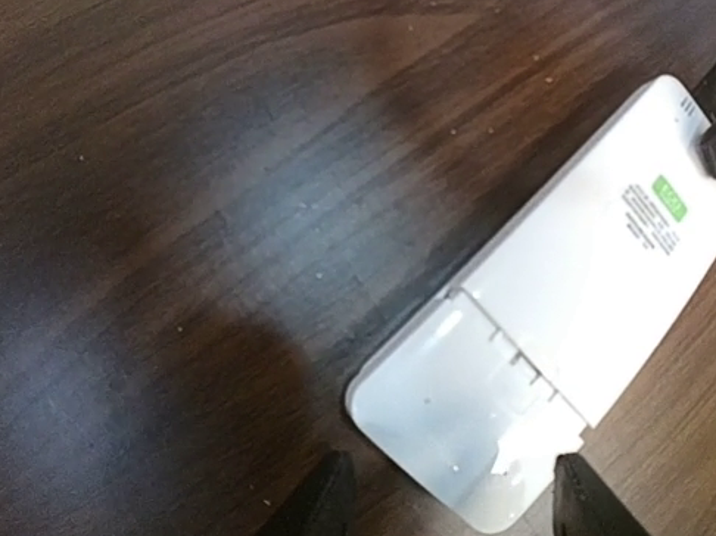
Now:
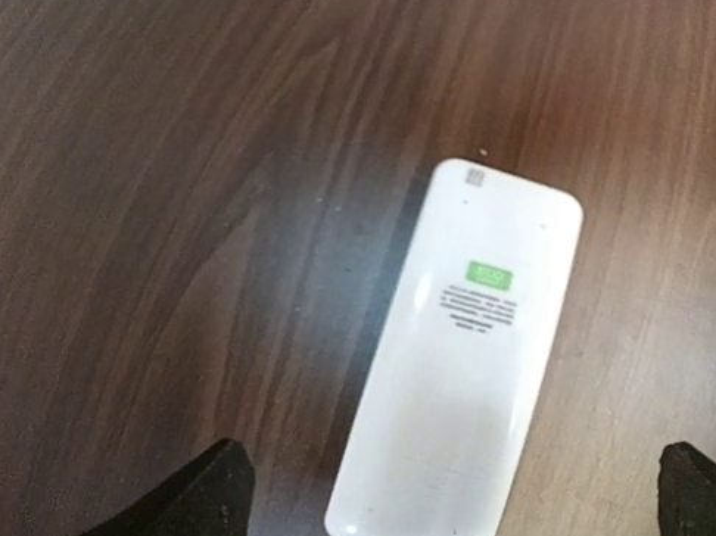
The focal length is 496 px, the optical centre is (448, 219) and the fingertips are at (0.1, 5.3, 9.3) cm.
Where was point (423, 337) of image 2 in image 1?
[594, 220]
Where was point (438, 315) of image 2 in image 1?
[616, 206]
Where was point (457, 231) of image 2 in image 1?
[660, 140]
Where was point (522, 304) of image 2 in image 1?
[682, 242]
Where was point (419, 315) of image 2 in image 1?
[601, 190]
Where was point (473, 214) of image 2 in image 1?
[677, 134]
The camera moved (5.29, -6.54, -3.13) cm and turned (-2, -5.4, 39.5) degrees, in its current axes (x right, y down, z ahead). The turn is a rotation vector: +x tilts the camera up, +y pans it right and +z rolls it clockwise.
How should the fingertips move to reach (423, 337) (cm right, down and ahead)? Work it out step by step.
In image 1: (594, 220)
Lens distortion: small
With the camera's turn undone = (594, 220) rotated by (2, 5.4, -39.5) degrees = (603, 92)
Disparity in y = 92 - 337 = -245 px
Pixels from centre = 92 - 219 = -127 px
Depth = (focal length * move down - pixels from centre * move ahead) / disparity = (496 * (-6.54) - (-127) * (-3.13)) / (-245) = (-3243.84 - 397.51) / (-245) = -3641.35 / (-245) = 14.9 cm
Right of the camera = (x - centre x) * depth / focal length = (423 - 448) * 14.9 / 496 = -0.8 cm
Down from the camera = (y - centre y) * depth / focal length = (337 - 219) * 14.9 / 496 = 3.5 cm
Offset = (right, down, depth) - fingertips = (-0.8, 3.5, 14.9) - (0.1, 5.3, 9.3) = (-0.9, -1.8, 5.6) cm
Between the fingers? no
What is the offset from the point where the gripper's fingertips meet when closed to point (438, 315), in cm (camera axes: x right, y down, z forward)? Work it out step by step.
In image 1: (616, 206)
Lens distortion: small
With the camera's turn undone = (616, 206) rotated by (2, 5.4, -39.5) degrees = (612, 65)
Disparity in y = 65 - 315 = -250 px
Pixels from centre = 65 - 219 = -154 px
Depth = (focal length * move down - pixels from centre * move ahead) / disparity = (496 * (-6.54) - (-154) * (-3.13)) / (-250) = (-3243.84 - 482.02) / (-250) = -3725.86 / (-250) = 14.9 cm
Right of the camera = (x - centre x) * depth / focal length = (438 - 448) * 14.9 / 496 = -0.3 cm
Down from the camera = (y - centre y) * depth / focal length = (315 - 219) * 14.9 / 496 = 2.9 cm
Offset = (right, down, depth) - fingertips = (-0.3, 2.9, 14.9) - (0.1, 5.3, 9.3) = (-0.4, -2.4, 5.6) cm
Between the fingers? no
